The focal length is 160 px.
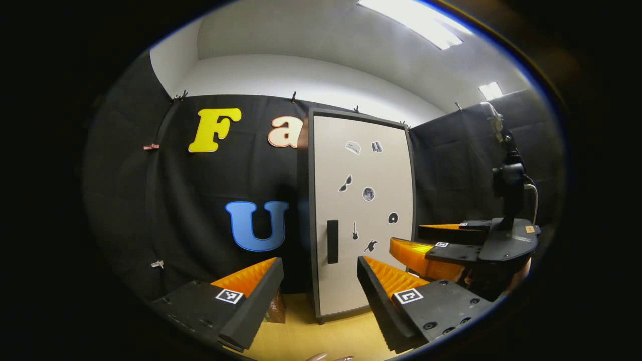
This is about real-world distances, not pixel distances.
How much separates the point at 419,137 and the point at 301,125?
108.5cm

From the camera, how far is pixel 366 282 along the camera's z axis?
0.102 metres

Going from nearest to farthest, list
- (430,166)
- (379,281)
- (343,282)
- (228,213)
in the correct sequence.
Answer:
(379,281) < (343,282) < (228,213) < (430,166)

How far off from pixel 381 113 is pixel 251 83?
1152mm

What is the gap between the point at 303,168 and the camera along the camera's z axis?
0.547 m

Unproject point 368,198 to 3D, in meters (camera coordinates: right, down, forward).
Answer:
(0.150, 0.055, 0.471)

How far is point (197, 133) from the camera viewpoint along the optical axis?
2.147ft

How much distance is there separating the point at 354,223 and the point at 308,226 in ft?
0.452

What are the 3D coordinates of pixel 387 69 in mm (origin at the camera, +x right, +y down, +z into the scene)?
(926, -1737, 1505)

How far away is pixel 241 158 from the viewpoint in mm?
757

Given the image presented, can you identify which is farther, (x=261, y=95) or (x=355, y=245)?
(x=261, y=95)

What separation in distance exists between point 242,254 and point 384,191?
76.5 cm

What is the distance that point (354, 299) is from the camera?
438 mm

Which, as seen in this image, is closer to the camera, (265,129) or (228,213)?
(228,213)

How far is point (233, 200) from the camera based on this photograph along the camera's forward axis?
0.721 metres

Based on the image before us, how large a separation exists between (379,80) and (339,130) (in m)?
1.813

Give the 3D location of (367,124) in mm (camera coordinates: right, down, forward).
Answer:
(168, -232, 506)

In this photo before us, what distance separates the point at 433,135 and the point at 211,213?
5.623 feet

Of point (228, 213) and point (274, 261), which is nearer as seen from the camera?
point (274, 261)

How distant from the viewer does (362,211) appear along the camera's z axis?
462 millimetres

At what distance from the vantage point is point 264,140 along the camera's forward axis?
820 millimetres

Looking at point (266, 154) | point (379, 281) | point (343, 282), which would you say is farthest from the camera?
point (266, 154)

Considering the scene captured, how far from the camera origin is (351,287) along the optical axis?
439 millimetres
